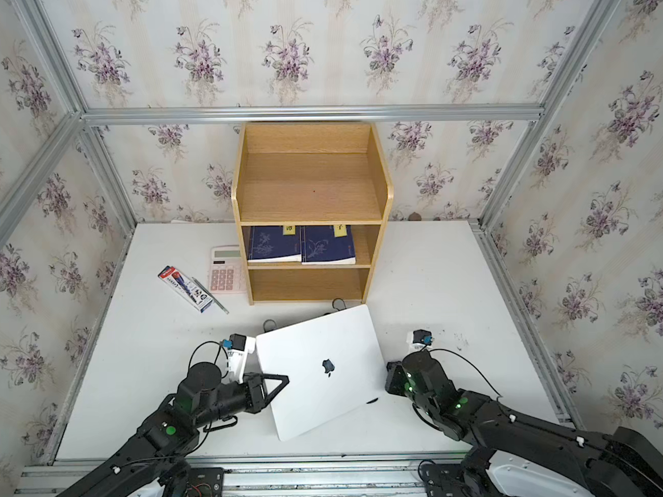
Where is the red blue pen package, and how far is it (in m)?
(193, 295), 1.030 m
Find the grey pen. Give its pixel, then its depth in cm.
(195, 281), 107.5 cm
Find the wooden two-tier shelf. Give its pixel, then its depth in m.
(311, 208), 0.802 m
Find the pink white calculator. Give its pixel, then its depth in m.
(226, 270), 1.081 m
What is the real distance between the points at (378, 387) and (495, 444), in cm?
29.5
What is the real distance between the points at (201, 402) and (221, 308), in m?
0.42
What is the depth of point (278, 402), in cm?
73.4
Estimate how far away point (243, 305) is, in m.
1.03
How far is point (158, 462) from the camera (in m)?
0.56
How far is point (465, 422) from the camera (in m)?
0.61
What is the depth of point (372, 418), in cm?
83.9
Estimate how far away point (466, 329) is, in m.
0.99
